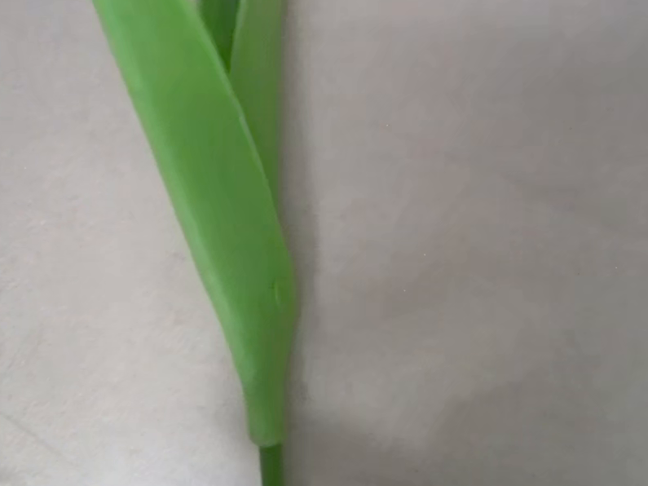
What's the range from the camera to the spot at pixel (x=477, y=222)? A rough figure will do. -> Approximately 11 cm.
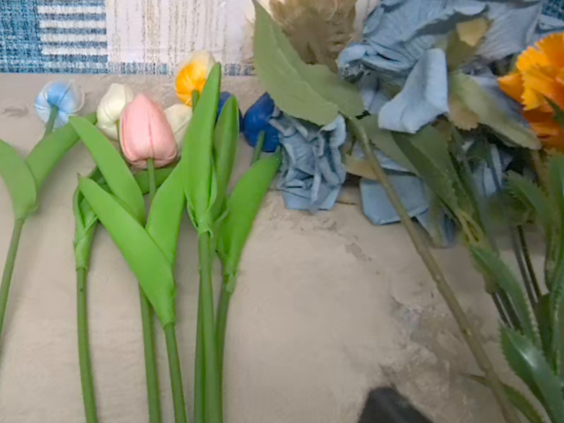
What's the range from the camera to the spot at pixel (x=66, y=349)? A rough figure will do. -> Approximately 23 cm.
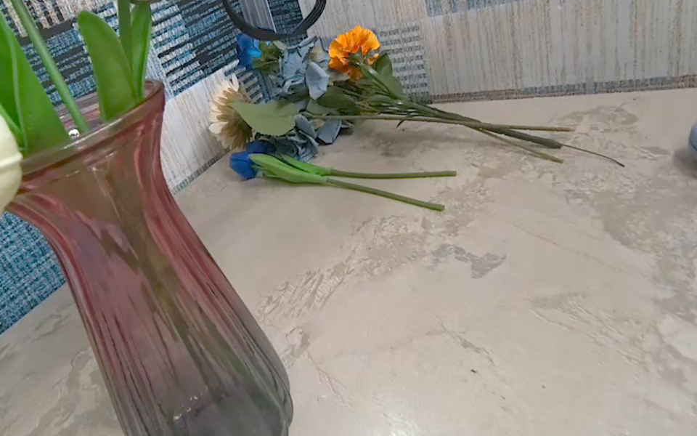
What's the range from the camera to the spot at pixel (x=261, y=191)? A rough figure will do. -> Approximately 62 cm.
